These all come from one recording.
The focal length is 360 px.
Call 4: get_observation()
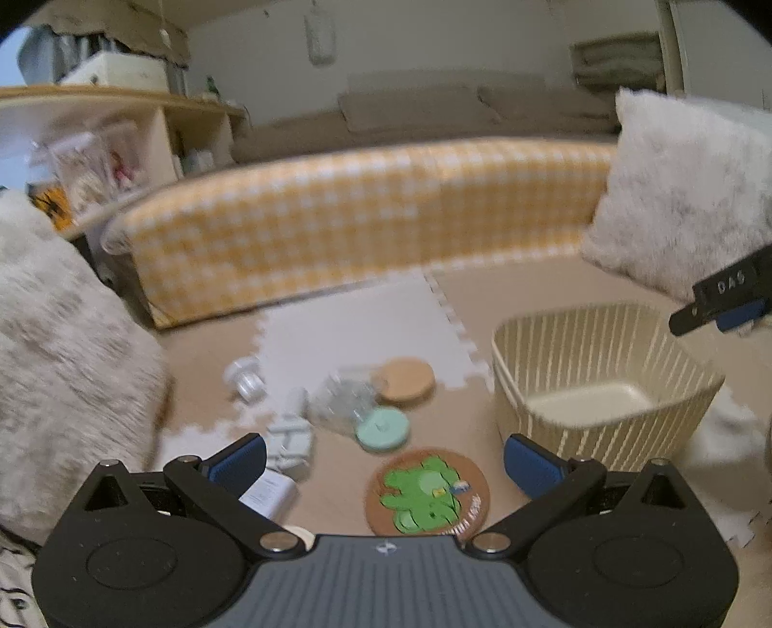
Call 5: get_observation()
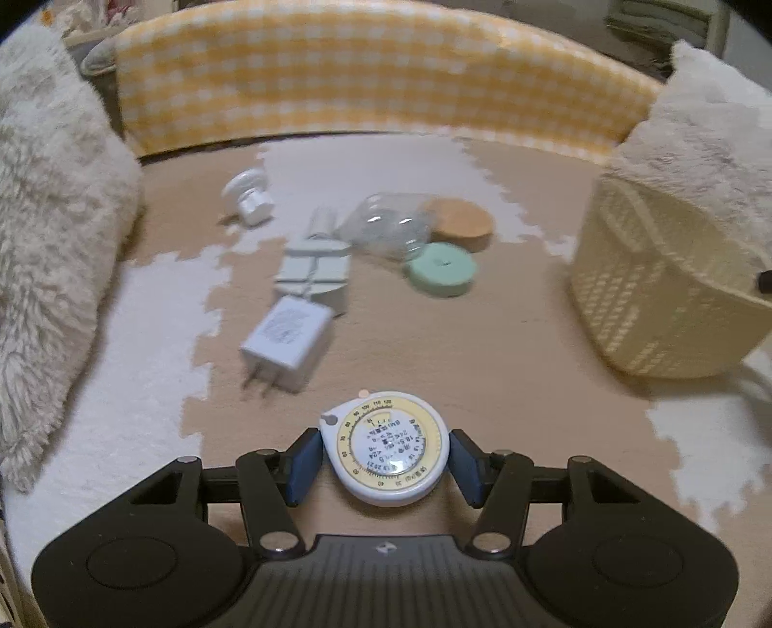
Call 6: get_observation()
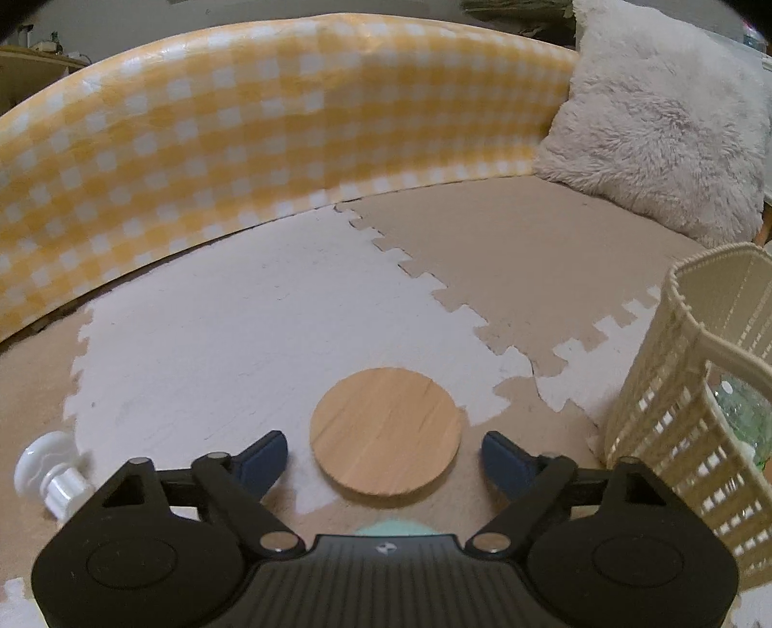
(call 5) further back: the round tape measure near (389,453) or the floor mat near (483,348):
the floor mat
